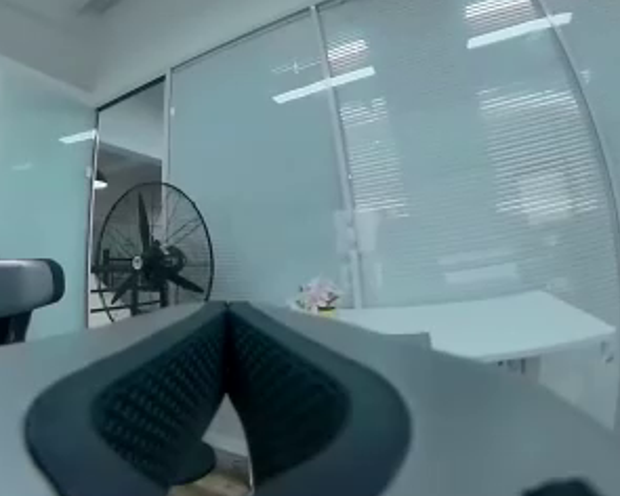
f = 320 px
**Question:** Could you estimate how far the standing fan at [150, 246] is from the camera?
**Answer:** Roughly 138.4 cm.

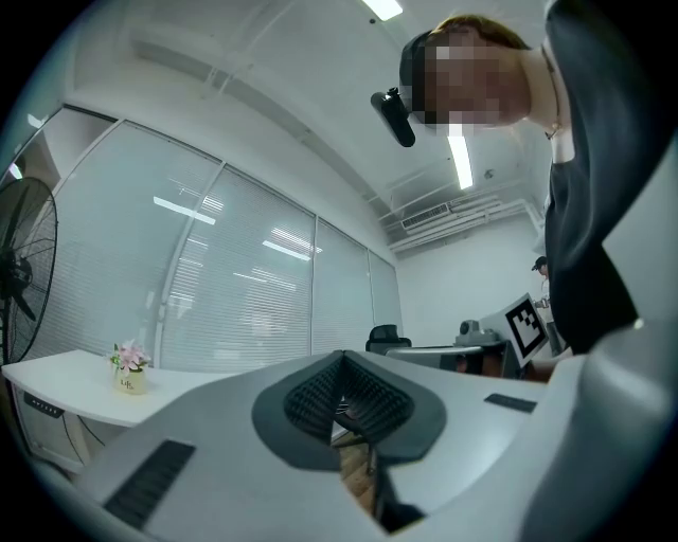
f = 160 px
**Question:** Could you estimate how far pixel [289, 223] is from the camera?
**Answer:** Roughly 146.5 cm.

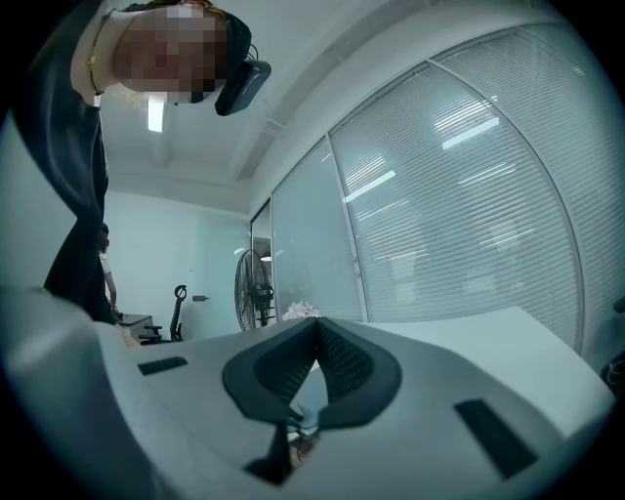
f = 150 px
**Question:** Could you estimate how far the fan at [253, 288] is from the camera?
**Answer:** Roughly 119.3 cm.

